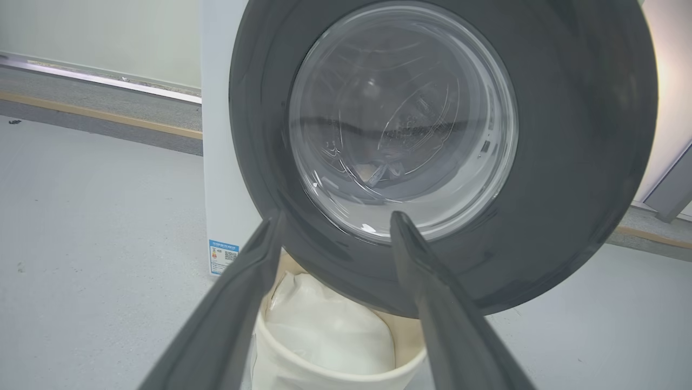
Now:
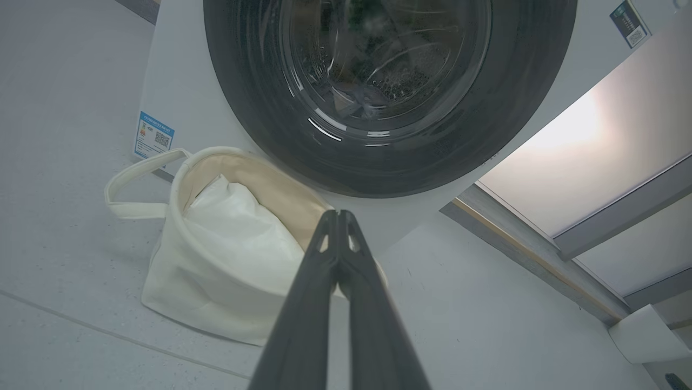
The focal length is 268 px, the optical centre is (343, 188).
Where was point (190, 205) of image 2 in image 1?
[269, 308]
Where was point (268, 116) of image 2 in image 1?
[310, 211]
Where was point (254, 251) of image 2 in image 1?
[336, 334]
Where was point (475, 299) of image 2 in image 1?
[582, 305]
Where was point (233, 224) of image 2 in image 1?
[310, 313]
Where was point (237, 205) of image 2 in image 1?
[307, 293]
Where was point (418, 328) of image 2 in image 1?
[529, 361]
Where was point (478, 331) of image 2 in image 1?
[599, 341]
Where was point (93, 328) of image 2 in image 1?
out of view
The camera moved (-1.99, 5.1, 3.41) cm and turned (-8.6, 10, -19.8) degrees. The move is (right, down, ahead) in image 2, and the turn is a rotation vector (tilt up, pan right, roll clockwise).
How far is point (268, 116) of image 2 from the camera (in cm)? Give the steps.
In image 1: (310, 211)
Lens distortion: small
Without the rotation = (310, 211) rotated by (8.6, -10, 19.8) degrees = (263, 150)
Shift in y = 150 - 116 = 34 px
Pixels from centre = 150 - 188 = -38 px
Depth = (focal length * move down - pixels from centre * move ahead) / shift = (268 * 5.1 - (-38) * 3.41) / 34 = (1366.8 - (-129.58)) / 34 = 1496.38 / 34 = 44.0 cm
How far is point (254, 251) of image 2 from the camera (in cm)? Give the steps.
In image 1: (336, 334)
Lens distortion: small
Without the rotation = (336, 334) rotated by (8.6, -10, 19.8) degrees = (250, 272)
Shift in y = 272 - 251 = 21 px
Pixels from centre = 272 - 188 = 84 px
Depth = (focal length * move down - pixels from centre * move ahead) / shift = (268 * 5.1 - 84 * 3.41) / 21 = (1366.8 - 286.44) / 21 = 1080.36 / 21 = 51.4 cm
